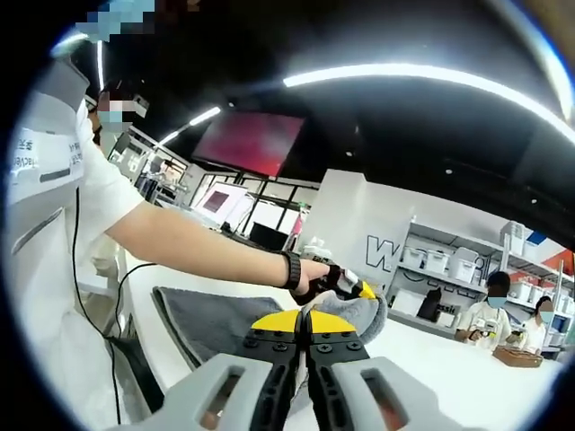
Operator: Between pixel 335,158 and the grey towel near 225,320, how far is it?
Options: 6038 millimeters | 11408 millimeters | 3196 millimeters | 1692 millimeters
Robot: 3196 millimeters
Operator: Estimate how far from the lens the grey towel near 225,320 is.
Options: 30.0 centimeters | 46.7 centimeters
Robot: 30.0 centimeters
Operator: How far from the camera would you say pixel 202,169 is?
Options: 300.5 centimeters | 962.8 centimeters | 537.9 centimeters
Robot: 537.9 centimeters
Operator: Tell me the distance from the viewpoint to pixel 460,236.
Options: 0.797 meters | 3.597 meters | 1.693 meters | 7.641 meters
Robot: 1.693 meters
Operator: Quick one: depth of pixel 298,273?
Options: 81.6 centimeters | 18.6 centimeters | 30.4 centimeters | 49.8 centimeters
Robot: 30.4 centimeters
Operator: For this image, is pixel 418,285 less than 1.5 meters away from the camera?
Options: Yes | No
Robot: No
